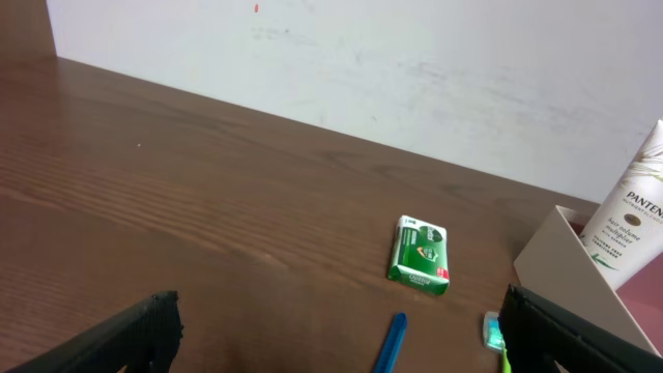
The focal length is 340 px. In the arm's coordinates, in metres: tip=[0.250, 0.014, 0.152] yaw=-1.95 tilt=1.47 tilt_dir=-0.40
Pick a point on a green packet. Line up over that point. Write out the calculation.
Green packet: pixel (418, 267)
Where the gripper would land: below the picture
Offset right in the picture ≈ 0.121 m
Offset up in the picture ≈ 0.175 m
Picture right, in the arm's axes = (cos(yaw), sin(yaw)) = (cos(-1.95), sin(-1.95)) = (-0.370, -0.929)
Picture up, in the arm's axes = (-sin(yaw), cos(yaw)) = (0.929, -0.370)
Move = offset right * picture right + offset up * picture up = 0.121 * (-0.370, -0.929) + 0.175 * (0.929, -0.370) = (0.118, -0.177) m
Target = tip + move = (0.250, 0.014) + (0.118, -0.177) = (0.368, -0.163) m
Length of the move = sqrt(0.118^2 + (-0.177)^2) = 0.213 m
Lined up before moving (within 0.02 m)? 0.213 >= 0.02, so no
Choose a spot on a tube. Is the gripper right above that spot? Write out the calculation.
Tube: pixel (623, 232)
Where the gripper would land: below the picture
Offset right in the picture ≈ 0.274 m
Offset up in the picture ≈ 0.168 m
Picture right, in the arm's axes = (cos(yaw), sin(yaw)) = (cos(-1.95), sin(-1.95)) = (-0.370, -0.929)
Picture up, in the arm's axes = (-sin(yaw), cos(yaw)) = (0.929, -0.370)
Move = offset right * picture right + offset up * picture up = 0.274 * (-0.370, -0.929) + 0.168 * (0.929, -0.370) = (0.055, -0.317) m
Target = tip + move = (0.250, 0.014) + (0.055, -0.317) = (0.305, -0.303) m
Length of the move = sqrt(0.055^2 + (-0.317)^2) = 0.322 m
Lined up (within 0.02 m)? 0.322 >= 0.02, so no
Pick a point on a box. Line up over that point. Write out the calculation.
Box: pixel (560, 275)
Where the gripper would land: below the picture
Offset right in the picture ≈ 0.252 m
Offset up in the picture ≈ 0.165 m
Picture right, in the arm's axes = (cos(yaw), sin(yaw)) = (cos(-1.95), sin(-1.95)) = (-0.370, -0.929)
Picture up, in the arm's axes = (-sin(yaw), cos(yaw)) = (0.929, -0.370)
Move = offset right * picture right + offset up * picture up = 0.252 * (-0.370, -0.929) + 0.165 * (0.929, -0.370) = (0.060, -0.295) m
Target = tip + move = (0.250, 0.014) + (0.060, -0.295) = (0.310, -0.281) m
Length of the move = sqrt(0.060^2 + (-0.295)^2) = 0.301 m
Lined up before moving (within 0.02 m)? 0.301 >= 0.02, so no
